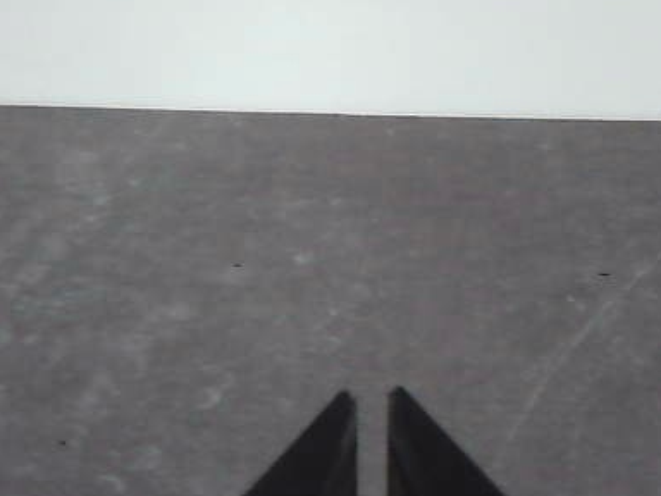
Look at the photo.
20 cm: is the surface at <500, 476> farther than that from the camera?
yes
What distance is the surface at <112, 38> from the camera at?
68.9 cm
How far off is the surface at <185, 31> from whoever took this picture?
68.1 cm
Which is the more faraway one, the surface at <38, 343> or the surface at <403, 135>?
the surface at <403, 135>
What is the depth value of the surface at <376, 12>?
66.0 cm
